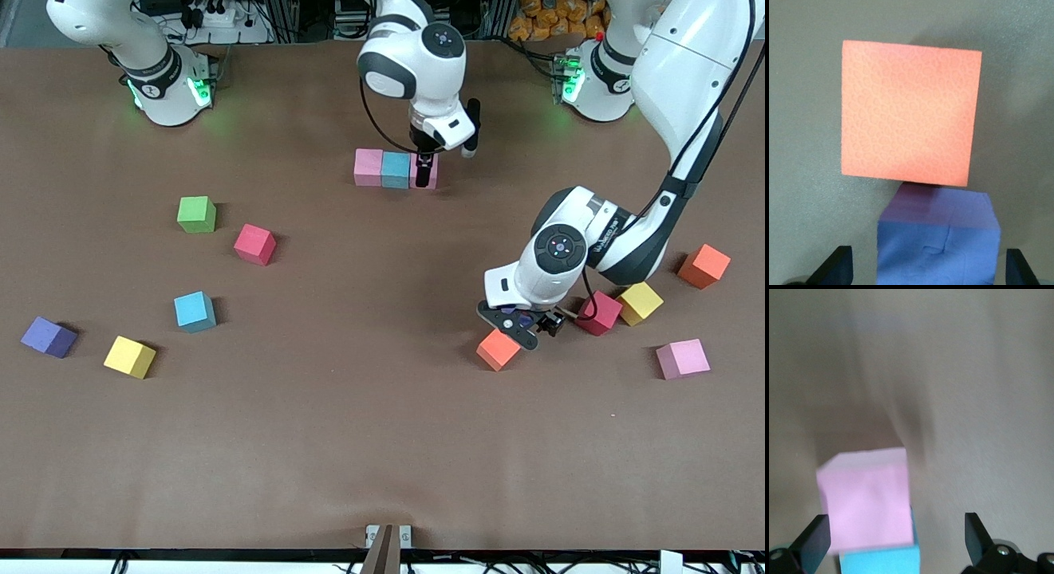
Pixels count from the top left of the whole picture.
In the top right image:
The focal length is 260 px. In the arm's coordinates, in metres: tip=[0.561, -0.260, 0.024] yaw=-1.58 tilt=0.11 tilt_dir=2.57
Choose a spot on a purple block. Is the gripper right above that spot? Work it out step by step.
Purple block: pixel (936, 258)
Where the gripper would land: (929, 262)
Offset right in the picture ≈ 0.008 m
Offset up in the picture ≈ 0.020 m
Picture right, in the arm's axes = (cos(yaw), sin(yaw)) = (cos(-1.58), sin(-1.58)) = (-0.009, -1.000)
Picture up, in the arm's axes = (-sin(yaw), cos(yaw)) = (1.000, -0.009)
Move = offset right * picture right + offset up * picture up = 0.008 * (-0.009, -1.000) + 0.020 * (1.000, -0.009) = (0.020, -0.008) m
Target = tip + move = (0.561, -0.260) + (0.020, -0.008) = (0.581, -0.268) m
Length of the move = sqrt(0.020^2 + (-0.008)^2) = 0.022 m
Lined up (within 0.02 m)? 0.022 >= 0.02, so no
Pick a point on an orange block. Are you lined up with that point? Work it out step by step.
Orange block: pixel (909, 111)
Where the gripper would land: (929, 262)
Offset right in the picture ≈ -0.002 m
Offset up in the picture ≈ 0.093 m
Picture right, in the arm's axes = (cos(yaw), sin(yaw)) = (cos(-1.58), sin(-1.58)) = (-0.009, -1.000)
Picture up, in the arm's axes = (-sin(yaw), cos(yaw)) = (1.000, -0.009)
Move = offset right * picture right + offset up * picture up = -0.002 * (-0.009, -1.000) + 0.093 * (1.000, -0.009) = (0.093, 0.001) m
Target = tip + move = (0.561, -0.260) + (0.093, 0.001) = (0.654, -0.259) m
Length of the move = sqrt(0.093^2 + 0.001^2) = 0.093 m
Lined up (within 0.02 m)? 0.093 >= 0.02, so no
